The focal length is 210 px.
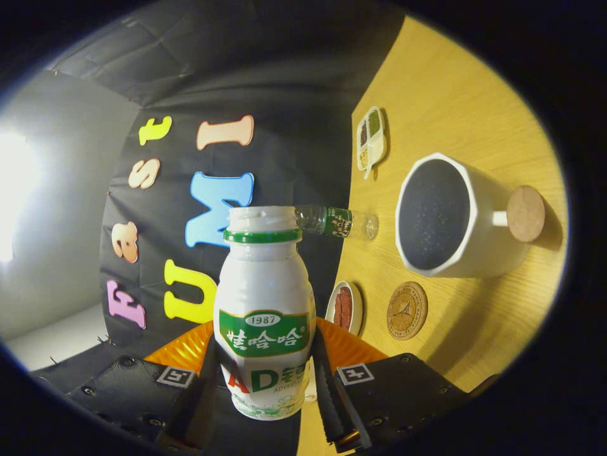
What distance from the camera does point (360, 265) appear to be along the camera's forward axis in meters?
0.41

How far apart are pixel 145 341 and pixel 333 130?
4.867 feet

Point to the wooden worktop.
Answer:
[453, 88]

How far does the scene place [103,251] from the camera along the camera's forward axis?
2.481 feet

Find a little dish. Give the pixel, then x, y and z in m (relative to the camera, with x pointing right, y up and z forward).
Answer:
(346,307), at (0.082, -0.162, 0.345)

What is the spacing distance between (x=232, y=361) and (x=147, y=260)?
38.46 inches

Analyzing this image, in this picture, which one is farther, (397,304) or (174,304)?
(174,304)

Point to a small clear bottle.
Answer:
(336,221)

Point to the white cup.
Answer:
(459, 218)

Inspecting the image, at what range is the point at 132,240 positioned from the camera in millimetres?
773

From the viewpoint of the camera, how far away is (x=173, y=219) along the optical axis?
78.7 cm

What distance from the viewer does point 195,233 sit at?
0.78 m

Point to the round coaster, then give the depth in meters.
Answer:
[406, 310], 0.200 meters

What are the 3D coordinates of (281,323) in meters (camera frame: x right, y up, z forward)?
(-0.009, -0.050, 0.085)

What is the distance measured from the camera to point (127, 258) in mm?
761

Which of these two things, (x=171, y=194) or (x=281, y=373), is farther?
(x=171, y=194)

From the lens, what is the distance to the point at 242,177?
31.43 inches

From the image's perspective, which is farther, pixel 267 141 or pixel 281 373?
pixel 267 141

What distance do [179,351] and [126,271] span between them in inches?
42.85

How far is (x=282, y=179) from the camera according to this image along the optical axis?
2.596 ft

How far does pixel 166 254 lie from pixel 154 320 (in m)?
0.40

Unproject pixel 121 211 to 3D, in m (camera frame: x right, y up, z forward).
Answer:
(-0.964, 0.116, 0.791)

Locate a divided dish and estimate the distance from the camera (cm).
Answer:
(371, 139), 42.5 cm
